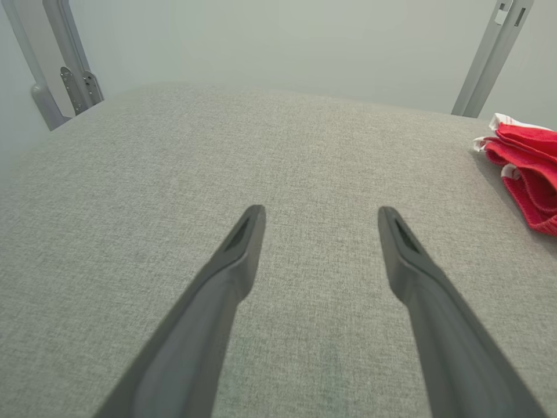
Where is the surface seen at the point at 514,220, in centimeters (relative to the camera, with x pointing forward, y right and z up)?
(21.2, 19.7, -1.0)

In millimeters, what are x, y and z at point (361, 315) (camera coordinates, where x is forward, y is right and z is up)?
(164, 49, -63)

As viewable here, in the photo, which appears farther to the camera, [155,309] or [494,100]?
[494,100]

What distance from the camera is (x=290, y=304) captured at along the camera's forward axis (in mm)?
170

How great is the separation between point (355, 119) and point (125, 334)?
0.312 m

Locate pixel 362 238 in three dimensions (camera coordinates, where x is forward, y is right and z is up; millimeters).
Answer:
(202, 62, -21)

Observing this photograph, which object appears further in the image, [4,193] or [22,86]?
[22,86]

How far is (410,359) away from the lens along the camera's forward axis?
0.486ft

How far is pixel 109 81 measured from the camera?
816mm

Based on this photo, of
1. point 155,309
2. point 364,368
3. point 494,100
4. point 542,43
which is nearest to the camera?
point 364,368

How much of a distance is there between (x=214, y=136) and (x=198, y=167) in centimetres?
5.6

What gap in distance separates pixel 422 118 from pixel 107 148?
37.6 cm

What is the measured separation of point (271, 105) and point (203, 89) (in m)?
0.115

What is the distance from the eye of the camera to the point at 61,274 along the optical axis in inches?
7.35

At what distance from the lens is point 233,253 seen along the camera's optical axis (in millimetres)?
82

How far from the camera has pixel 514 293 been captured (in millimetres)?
169

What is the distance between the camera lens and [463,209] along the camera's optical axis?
222 mm

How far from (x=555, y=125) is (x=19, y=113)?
1286 mm

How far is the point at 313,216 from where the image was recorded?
0.710 feet

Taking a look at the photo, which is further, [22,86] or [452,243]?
[22,86]

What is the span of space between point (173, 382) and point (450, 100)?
0.791m

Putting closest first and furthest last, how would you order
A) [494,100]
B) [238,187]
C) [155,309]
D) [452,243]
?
1. [155,309]
2. [452,243]
3. [238,187]
4. [494,100]

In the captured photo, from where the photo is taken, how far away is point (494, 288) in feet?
0.563
